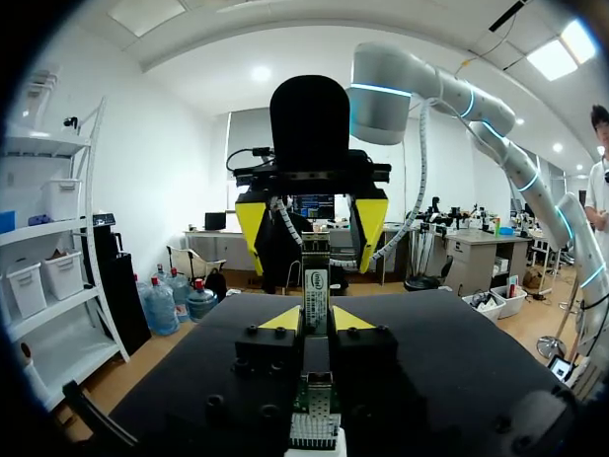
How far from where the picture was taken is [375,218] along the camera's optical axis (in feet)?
0.48

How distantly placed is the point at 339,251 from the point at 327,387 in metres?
2.65

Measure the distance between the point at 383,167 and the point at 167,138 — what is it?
2.76 m

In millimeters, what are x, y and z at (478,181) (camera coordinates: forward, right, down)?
(2445, 2818, -787)

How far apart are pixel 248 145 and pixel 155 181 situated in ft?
5.05

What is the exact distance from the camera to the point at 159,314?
1.28m

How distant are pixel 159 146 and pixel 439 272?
351.4 cm

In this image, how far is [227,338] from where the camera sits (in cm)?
36.1

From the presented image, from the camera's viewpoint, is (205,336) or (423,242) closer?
(205,336)

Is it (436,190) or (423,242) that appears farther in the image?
(436,190)

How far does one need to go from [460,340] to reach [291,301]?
1.422ft

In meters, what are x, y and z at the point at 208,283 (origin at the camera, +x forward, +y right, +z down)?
(1.854, -0.953, 0.543)

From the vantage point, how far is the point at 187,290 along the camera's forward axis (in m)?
1.61

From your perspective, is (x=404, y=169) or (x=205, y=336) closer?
(x=205, y=336)

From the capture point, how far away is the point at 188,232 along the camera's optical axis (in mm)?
2387

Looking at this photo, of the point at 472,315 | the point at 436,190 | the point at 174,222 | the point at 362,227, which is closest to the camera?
the point at 362,227

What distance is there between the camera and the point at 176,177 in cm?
227.0

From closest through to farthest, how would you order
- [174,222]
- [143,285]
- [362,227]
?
[362,227], [143,285], [174,222]

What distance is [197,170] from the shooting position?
2757 mm

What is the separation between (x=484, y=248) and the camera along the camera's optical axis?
53.19 inches

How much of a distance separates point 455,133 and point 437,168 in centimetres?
79.1

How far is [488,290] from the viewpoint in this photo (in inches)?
53.83

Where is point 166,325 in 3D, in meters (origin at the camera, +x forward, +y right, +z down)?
(1.304, -1.158, 0.792)
